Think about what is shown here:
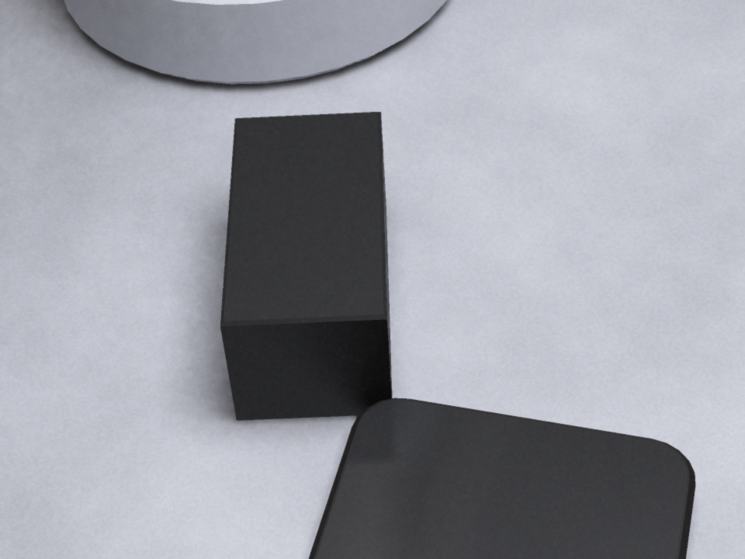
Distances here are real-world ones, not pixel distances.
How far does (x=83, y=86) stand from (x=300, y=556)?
17.8cm

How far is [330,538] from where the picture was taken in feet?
1.087

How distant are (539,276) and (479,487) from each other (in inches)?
2.90

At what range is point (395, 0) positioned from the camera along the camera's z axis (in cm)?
44.5

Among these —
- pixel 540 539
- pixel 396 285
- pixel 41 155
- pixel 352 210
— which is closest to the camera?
pixel 540 539

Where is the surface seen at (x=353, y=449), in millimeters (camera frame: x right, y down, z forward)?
(-4, 38, 347)

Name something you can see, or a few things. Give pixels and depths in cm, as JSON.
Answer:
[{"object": "box", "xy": [306, 267], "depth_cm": 35.1}]

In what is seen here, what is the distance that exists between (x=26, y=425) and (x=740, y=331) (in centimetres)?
17.2

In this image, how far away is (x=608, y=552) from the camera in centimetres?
32.6

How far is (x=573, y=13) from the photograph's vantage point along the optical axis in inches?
18.43

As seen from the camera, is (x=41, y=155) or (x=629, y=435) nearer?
(x=629, y=435)

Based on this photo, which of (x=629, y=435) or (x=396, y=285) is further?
(x=396, y=285)

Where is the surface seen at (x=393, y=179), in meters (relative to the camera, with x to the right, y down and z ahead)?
(0.006, -0.027, 0.421)

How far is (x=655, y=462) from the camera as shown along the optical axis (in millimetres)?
341

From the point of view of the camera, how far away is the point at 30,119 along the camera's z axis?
0.445 metres

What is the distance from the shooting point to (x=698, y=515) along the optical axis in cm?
34.1

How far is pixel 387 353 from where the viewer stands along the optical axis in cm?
34.8

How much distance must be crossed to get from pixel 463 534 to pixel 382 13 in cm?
17.4
